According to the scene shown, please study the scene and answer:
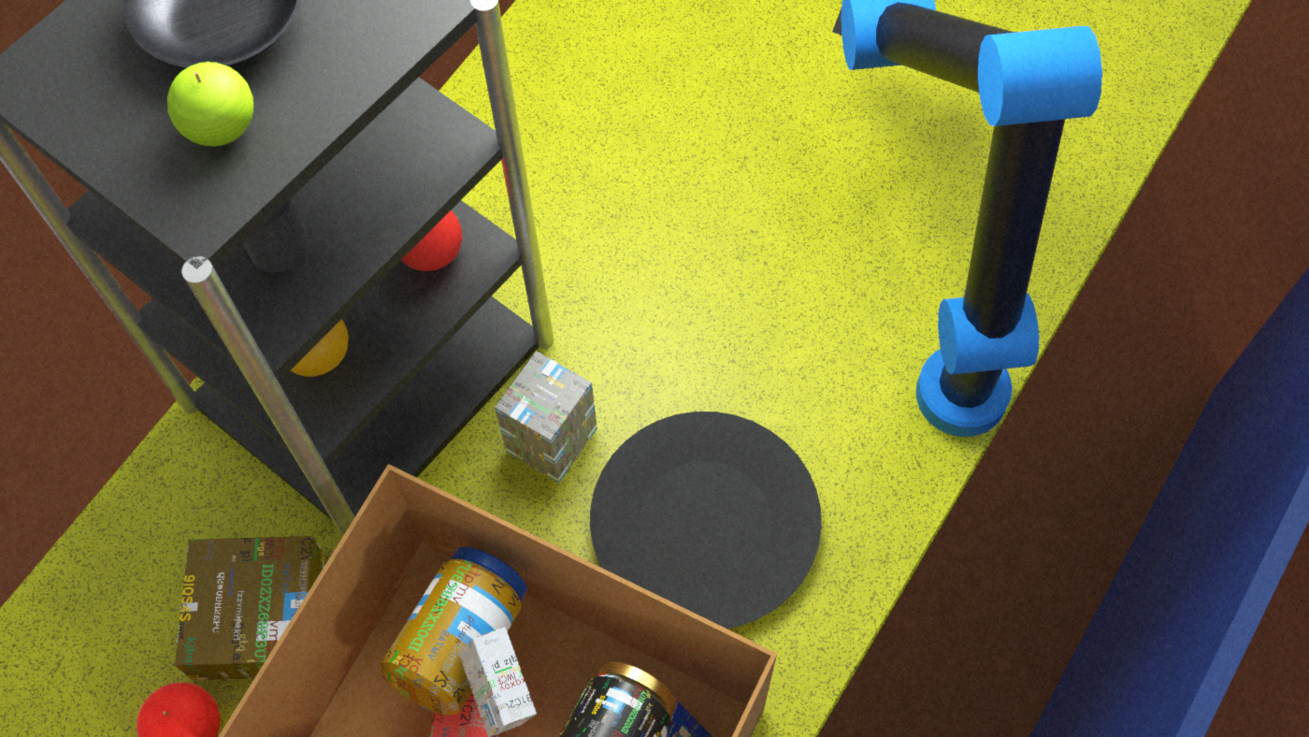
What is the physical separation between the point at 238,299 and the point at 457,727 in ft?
1.497

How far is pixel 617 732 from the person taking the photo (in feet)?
4.385

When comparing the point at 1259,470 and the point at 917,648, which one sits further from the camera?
the point at 917,648

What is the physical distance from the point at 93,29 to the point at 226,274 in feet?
0.756

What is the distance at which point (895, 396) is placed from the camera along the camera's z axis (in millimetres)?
1667

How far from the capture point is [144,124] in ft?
3.670

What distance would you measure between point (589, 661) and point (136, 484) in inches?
21.06

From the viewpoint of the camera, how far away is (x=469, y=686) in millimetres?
1384

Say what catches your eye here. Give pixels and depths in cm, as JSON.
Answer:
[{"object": "plate", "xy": [708, 515], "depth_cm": 160.6}, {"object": "box", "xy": [496, 682], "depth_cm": 129.8}]

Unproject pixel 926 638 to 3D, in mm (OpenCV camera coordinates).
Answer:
(452, 449, 2500)

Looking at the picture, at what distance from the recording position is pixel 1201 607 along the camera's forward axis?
4.905ft

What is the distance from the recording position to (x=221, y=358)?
1465 mm

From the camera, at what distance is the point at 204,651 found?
149.0 centimetres

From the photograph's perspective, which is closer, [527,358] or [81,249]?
[81,249]

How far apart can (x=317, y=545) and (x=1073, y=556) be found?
4.807ft

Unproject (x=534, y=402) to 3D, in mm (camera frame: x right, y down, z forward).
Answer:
(-123, 35, 1535)

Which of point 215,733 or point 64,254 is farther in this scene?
point 64,254

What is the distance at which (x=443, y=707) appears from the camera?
138.3cm
